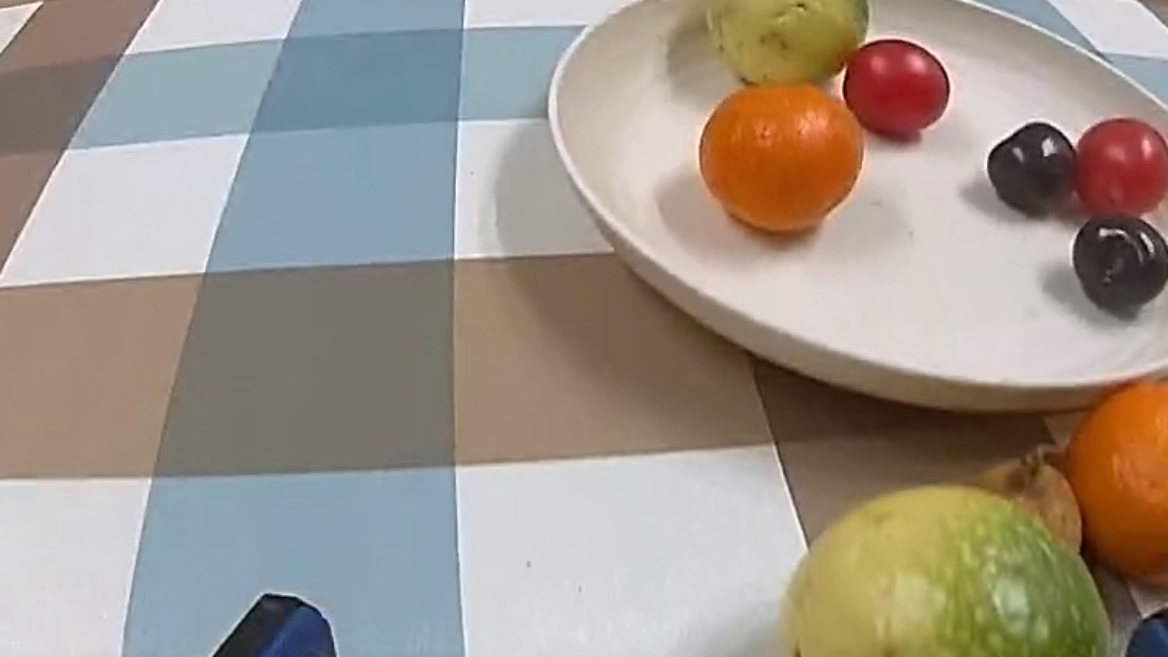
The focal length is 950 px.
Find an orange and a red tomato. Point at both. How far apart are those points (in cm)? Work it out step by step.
Orange: pixel (784, 153), depth: about 22.1 cm
Red tomato: pixel (895, 84), depth: about 27.0 cm
Offset in the image plane: about 4.7 cm
Depth offset = 27.0 - 22.1 = 4.9 cm
Straight-line distance = sqrt(offset in the image plane^2 + depth offset^2) = sqrt(4.7^2 + 4.9^2) = 6.8 cm
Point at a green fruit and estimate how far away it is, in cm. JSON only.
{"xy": [947, 642], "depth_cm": 11.8}
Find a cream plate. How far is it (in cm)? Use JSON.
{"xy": [938, 300], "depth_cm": 23.3}
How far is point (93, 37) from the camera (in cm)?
29.3
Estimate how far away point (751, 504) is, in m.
0.19
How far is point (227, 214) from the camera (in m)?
0.23
